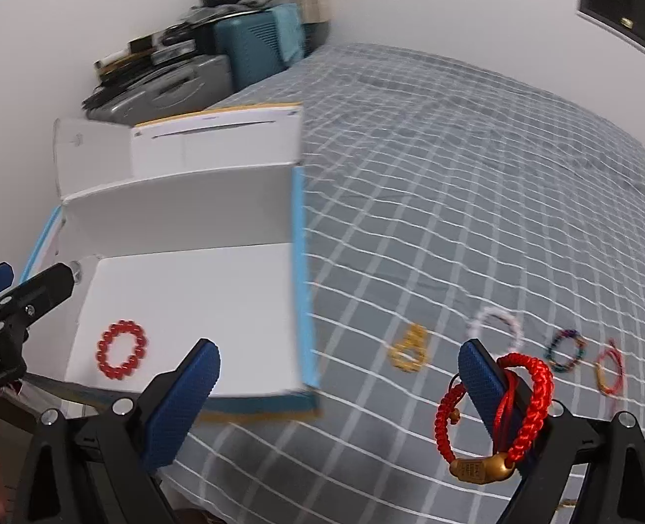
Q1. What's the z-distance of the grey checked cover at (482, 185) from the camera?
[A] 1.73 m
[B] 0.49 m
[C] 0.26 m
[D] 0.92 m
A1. B

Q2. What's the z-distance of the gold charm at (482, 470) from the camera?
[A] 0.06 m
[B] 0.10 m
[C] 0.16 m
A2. A

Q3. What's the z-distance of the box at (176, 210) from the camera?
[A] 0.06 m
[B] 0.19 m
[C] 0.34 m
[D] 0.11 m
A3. C

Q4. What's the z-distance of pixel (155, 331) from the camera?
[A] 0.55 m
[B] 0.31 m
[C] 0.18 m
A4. B

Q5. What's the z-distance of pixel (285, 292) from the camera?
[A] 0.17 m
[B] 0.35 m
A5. B

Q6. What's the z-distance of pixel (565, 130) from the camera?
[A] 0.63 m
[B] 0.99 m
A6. A

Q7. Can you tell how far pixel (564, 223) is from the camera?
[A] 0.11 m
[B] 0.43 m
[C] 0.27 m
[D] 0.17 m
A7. B

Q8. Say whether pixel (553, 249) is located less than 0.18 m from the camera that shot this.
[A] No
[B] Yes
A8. A

